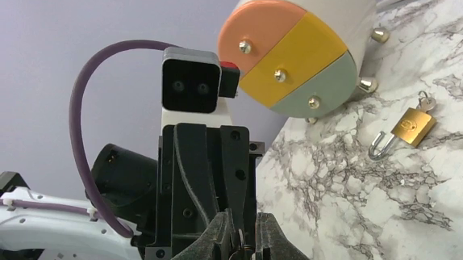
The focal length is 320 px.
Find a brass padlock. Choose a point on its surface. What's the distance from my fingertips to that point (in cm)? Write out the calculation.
Where the fingertips would meet: pixel (245, 217), depth ≈ 14.9 cm
Brass padlock: pixel (415, 124), depth ≈ 38.1 cm
Ahead = object depth − fingertip depth = 38.1 − 14.9 = 23.2 cm
Right of the fingertips ≈ 19.4 cm
Down from the fingertips ≈ -8.3 cm
Distance = √(ahead² + right² + down²) = √(23.2² + 19.4² + (-8.3)²) = 31.4 cm
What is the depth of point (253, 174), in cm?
25.3
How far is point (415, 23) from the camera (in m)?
0.526
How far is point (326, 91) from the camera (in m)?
0.538
